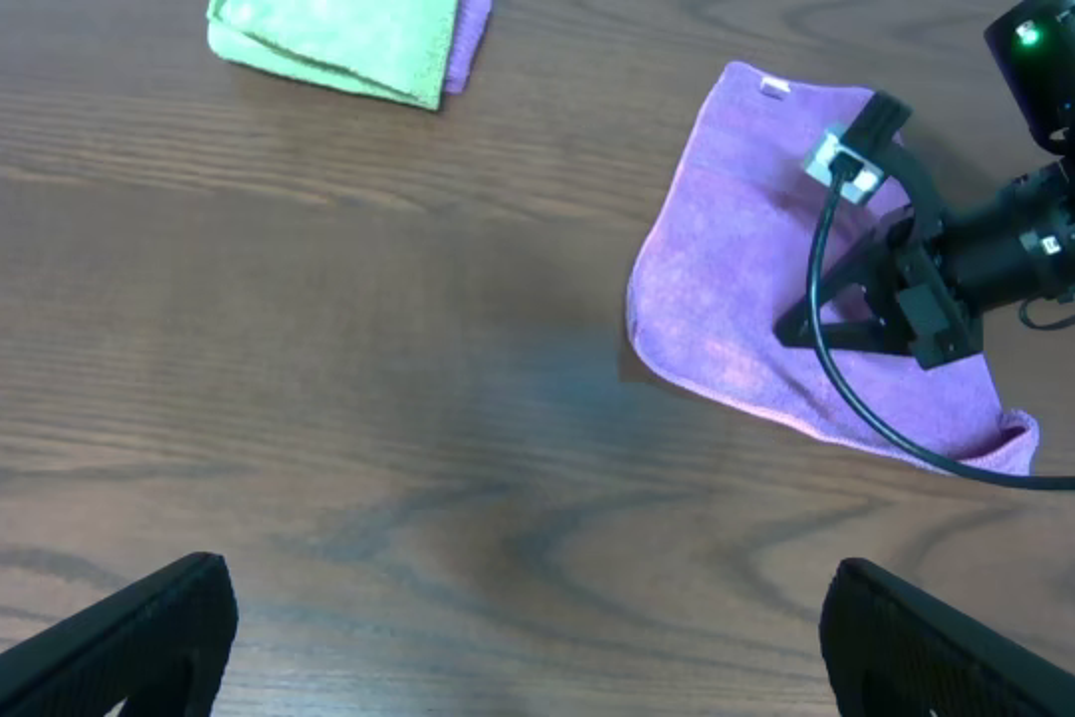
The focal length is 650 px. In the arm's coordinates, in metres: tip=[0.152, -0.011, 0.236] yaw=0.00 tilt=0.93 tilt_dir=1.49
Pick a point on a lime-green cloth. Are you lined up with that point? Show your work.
Lime-green cloth: at (355, 46)
Going straight down, the gripper lands at: (467, 658)
Offset right in the picture ≈ -0.093 m
Offset up in the picture ≈ 0.366 m
Picture right, in the arm's axes = (cos(yaw), sin(yaw)) = (cos(0.00), sin(0.00)) = (1.000, 0.000)
Picture up, in the arm's axes = (-sin(yaw), cos(yaw)) = (0.000, 1.000)
Move = offset right × picture right + offset up × picture up = -0.093 × (1.000, 0.000) + 0.366 × (0.000, 1.000) = (-0.093, 0.366) m
Target = tip + move = (0.152, -0.011) + (-0.093, 0.366) = (0.059, 0.355) m
Distance to move = √((-0.093)² + 0.366²) = 0.378 m
Lined up (within 0.02 m)? 0.378 ≥ 0.02, so no
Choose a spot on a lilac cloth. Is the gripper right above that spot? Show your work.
Lilac cloth: at (719, 275)
Going straight down, the gripper lands at: (467, 658)
Offset right in the picture ≈ 0.154 m
Offset up in the picture ≈ 0.229 m
Picture right, in the arm's axes = (cos(yaw), sin(yaw)) = (cos(0.00), sin(0.00)) = (1.000, 0.000)
Picture up, in the arm's axes = (-sin(yaw), cos(yaw)) = (0.000, 1.000)
Move = offset right × picture right + offset up × picture up = 0.154 × (1.000, 0.000) + 0.229 × (0.000, 1.000) = (0.154, 0.229) m
Target = tip + move = (0.152, -0.011) + (0.154, 0.229) = (0.306, 0.218) m
Distance to move = √(0.154² + 0.229²) = 0.276 m
Lined up (within 0.02 m)? 0.276 ≥ 0.02, so no
